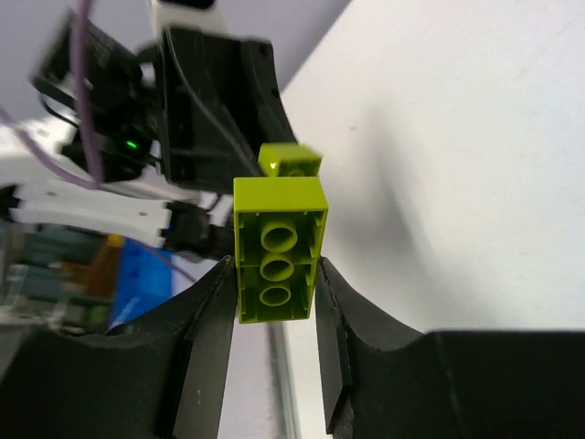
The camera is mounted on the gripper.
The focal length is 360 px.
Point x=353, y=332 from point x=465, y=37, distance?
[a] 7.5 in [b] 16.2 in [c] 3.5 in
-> b
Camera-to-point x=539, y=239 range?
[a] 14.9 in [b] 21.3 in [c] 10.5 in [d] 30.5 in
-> c
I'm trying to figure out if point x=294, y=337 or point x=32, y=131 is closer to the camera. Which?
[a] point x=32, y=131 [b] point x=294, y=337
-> a
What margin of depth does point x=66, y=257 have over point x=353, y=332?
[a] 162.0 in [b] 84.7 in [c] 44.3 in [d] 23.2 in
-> b
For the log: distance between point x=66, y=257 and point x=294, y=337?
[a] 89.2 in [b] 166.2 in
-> a
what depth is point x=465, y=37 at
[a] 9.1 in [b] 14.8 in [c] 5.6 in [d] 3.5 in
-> b
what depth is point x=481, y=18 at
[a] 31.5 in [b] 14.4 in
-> b
